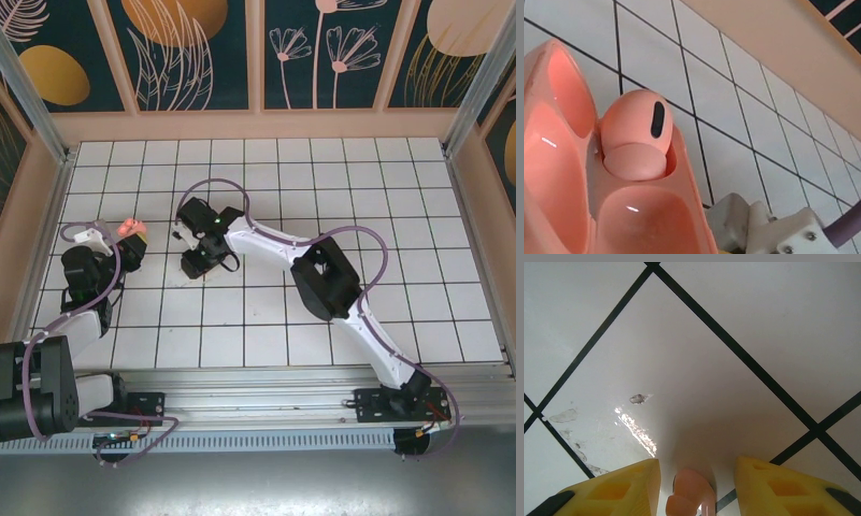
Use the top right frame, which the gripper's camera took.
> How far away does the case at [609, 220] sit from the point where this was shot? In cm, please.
7.4
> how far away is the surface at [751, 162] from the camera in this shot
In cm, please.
49.2
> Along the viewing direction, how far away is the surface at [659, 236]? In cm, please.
7.6
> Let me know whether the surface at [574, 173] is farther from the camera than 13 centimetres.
Nope
